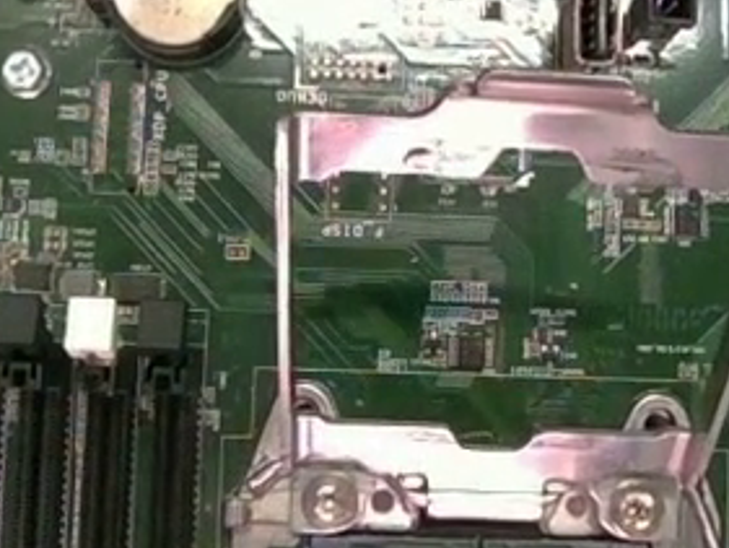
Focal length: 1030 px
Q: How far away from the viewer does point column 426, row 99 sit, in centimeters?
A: 16.6 cm
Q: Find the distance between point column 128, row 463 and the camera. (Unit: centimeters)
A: 15.8 cm
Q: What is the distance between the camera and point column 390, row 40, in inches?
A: 6.5 in
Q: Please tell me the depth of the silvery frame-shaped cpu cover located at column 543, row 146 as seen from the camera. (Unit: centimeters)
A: 15.9 cm
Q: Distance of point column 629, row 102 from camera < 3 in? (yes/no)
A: no
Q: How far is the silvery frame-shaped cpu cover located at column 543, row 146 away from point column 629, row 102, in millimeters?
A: 17 mm
